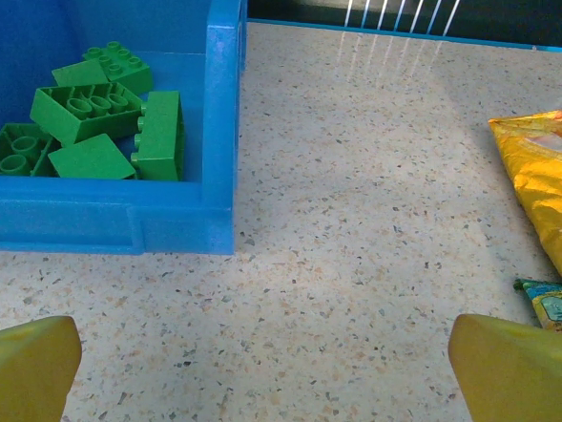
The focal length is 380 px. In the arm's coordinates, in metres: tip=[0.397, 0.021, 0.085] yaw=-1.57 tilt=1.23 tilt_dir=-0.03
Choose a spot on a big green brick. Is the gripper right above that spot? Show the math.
Big green brick: pixel (75, 114)
Spot straight below the gripper: (251, 416)
Error right in the image ~ -0.099 m
Error up in the image ~ 0.133 m
Image right, in the arm's axes = (cos(yaw), sin(yaw)) = (cos(-1.57), sin(-1.57)) = (0.001, -1.000)
Image up, in the arm's axes = (-sin(yaw), cos(yaw)) = (1.000, 0.001)
Move = error right * image right + error up * image up = -0.099 * (0.001, -1.000) + 0.133 * (1.000, 0.001) = (0.133, 0.099) m
Goal = tip + move = (0.397, 0.021) + (0.133, 0.099) = (0.530, 0.120) m
Length of the move = sqrt(0.133**2 + 0.099**2) = 0.166 m
Lined up (within 0.02 m)? 0.166 >= 0.02, so no
